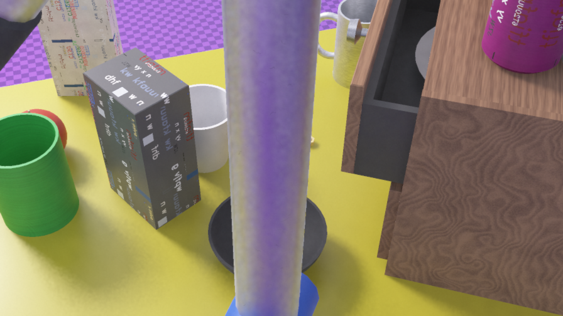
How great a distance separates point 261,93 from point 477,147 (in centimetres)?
28.6

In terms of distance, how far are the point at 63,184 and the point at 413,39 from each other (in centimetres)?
43.2

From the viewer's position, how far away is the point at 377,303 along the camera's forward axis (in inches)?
27.02

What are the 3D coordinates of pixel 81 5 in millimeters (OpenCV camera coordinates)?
(-243, -185, 816)

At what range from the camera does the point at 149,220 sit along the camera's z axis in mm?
749

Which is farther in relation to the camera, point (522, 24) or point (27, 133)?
point (27, 133)

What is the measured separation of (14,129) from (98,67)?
133mm

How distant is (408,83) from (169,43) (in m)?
1.626

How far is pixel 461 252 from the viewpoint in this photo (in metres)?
0.655

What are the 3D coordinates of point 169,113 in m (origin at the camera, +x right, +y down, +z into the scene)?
(-0.111, -0.044, 0.663)

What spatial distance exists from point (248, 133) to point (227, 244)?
0.381 metres

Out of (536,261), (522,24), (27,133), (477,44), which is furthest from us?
(27,133)

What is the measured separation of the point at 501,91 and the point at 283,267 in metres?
0.242

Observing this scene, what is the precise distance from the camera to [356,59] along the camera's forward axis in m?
0.896

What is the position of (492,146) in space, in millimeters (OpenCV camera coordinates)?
(174, -10, 554)

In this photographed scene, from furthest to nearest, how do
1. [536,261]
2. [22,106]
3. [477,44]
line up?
[22,106]
[536,261]
[477,44]

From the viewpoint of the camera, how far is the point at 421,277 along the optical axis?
698mm

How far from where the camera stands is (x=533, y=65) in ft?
1.799

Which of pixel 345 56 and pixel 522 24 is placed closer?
pixel 522 24

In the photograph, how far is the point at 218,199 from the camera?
30.88 inches

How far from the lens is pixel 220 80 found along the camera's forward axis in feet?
3.092

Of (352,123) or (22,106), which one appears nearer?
(352,123)

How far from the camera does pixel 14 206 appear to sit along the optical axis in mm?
706
